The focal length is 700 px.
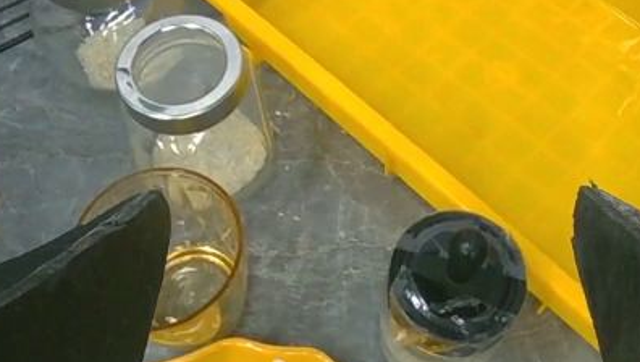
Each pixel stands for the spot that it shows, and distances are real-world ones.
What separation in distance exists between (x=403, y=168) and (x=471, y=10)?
16.4 centimetres

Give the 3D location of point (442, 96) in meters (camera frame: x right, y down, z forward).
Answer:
(0.085, -0.059, 0.478)

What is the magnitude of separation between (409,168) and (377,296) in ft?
0.264

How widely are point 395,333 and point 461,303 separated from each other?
0.042m

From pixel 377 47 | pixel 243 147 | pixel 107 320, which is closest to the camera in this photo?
pixel 107 320

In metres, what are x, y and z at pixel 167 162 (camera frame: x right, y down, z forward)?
(-0.084, -0.011, 0.399)

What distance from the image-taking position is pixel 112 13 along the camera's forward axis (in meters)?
0.423

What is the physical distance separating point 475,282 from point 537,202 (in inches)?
6.02

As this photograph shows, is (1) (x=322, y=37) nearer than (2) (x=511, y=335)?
No

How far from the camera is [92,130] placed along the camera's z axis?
1.584 ft

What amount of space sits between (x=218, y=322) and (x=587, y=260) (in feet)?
0.846

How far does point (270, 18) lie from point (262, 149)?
13.8cm

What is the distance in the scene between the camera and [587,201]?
0.460 feet

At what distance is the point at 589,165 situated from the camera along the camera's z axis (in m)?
0.449

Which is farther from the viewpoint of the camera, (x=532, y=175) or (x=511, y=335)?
(x=532, y=175)

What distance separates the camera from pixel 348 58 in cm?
49.5

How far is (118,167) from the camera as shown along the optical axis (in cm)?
46.9

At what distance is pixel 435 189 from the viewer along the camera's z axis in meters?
0.389

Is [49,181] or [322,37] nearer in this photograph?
[49,181]

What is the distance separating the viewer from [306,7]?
517 mm

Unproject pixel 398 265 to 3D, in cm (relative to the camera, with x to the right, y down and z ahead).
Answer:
(3.6, 3.8, 31.6)

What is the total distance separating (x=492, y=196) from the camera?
1.452 feet

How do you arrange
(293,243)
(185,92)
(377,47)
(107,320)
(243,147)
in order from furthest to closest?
1. (377,47)
2. (293,243)
3. (243,147)
4. (185,92)
5. (107,320)
